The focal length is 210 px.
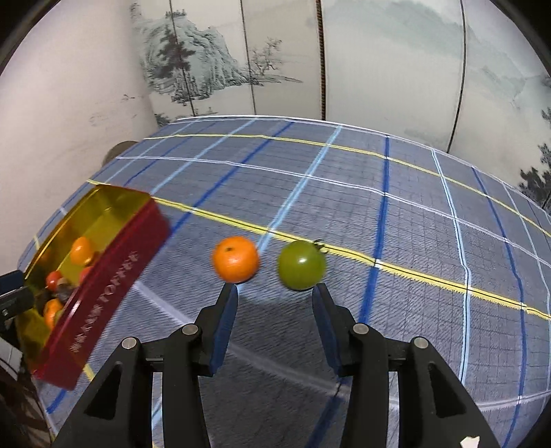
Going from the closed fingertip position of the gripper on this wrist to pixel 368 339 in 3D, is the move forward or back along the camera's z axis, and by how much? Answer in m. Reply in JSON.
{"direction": "back", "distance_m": 0.062}

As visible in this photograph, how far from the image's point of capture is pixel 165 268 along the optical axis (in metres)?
0.186

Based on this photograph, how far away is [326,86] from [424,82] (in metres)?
0.354

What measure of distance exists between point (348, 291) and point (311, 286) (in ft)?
0.103

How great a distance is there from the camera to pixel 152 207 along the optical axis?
18.4 cm

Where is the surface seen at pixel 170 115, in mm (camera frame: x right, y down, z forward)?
(-796, -912, 1314)

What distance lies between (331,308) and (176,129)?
0.622 meters

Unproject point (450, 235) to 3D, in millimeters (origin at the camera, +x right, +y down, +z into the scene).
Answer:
(201, 2, 177)

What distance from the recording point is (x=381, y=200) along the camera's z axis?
22.3cm

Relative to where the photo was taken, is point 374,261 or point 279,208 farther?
point 279,208

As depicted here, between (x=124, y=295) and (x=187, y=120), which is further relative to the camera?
(x=187, y=120)

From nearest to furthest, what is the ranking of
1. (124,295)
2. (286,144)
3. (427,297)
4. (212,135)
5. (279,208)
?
1. (427,297)
2. (124,295)
3. (279,208)
4. (286,144)
5. (212,135)

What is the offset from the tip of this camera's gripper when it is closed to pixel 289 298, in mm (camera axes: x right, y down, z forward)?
(11, 13, 27)

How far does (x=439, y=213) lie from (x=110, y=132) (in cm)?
189.6

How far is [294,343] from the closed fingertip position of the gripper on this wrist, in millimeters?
42

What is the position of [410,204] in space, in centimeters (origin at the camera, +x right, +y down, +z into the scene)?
(16.5, -3.5, 21.6)

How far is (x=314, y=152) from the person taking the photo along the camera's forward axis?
31.4 centimetres

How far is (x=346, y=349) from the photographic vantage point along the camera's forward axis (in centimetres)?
6.7

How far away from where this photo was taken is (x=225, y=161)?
319 mm

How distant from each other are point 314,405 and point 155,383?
117mm

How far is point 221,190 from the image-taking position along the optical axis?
0.264m

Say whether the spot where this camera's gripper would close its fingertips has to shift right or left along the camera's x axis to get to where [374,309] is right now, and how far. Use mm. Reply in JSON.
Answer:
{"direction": "right", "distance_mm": 76}

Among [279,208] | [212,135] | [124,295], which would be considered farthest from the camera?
[212,135]

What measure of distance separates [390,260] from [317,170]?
0.525ft

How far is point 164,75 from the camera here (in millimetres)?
1028

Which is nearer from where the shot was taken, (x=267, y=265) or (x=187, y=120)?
(x=267, y=265)

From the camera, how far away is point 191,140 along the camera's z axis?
0.415 meters
